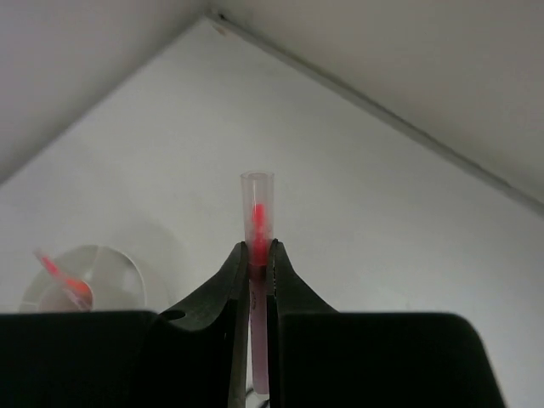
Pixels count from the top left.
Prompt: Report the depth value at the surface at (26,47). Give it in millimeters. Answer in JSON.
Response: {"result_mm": 481}

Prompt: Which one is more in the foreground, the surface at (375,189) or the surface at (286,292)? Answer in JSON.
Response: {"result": "surface at (286,292)"}

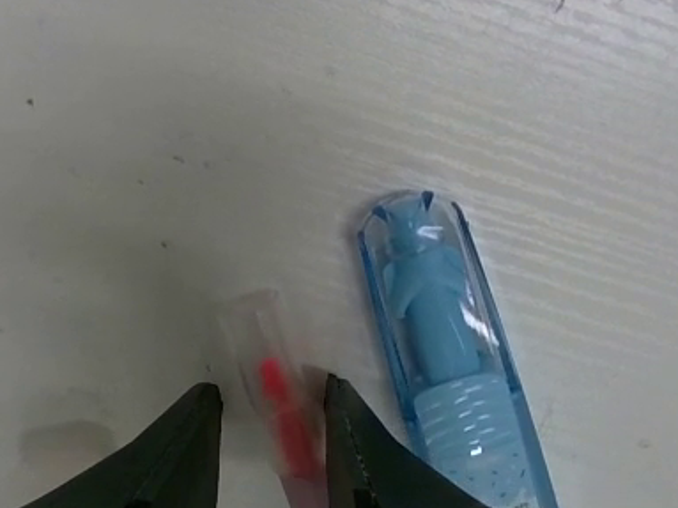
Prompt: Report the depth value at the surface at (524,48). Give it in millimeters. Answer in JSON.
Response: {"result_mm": 134}

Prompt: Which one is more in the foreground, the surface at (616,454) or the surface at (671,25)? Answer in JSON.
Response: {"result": "surface at (671,25)"}

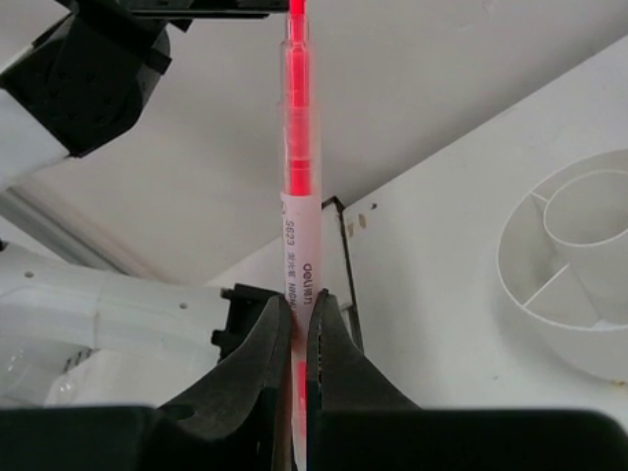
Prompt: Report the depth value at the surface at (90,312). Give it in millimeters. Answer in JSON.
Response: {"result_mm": 418}

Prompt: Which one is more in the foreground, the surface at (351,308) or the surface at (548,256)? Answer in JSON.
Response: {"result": "surface at (548,256)"}

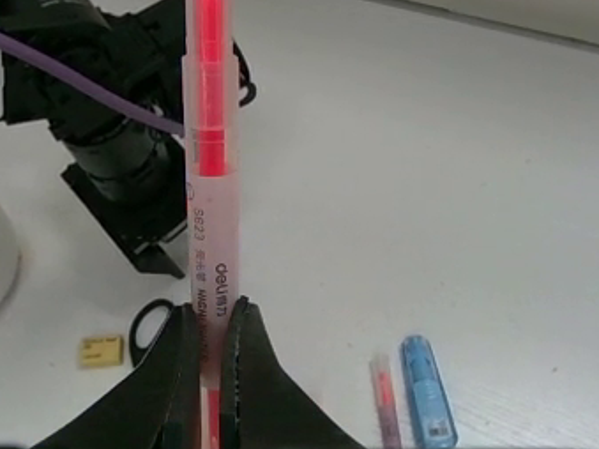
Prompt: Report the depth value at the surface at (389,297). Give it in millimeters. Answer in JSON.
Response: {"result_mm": 556}

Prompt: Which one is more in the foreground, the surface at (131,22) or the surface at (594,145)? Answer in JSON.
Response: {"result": "surface at (131,22)"}

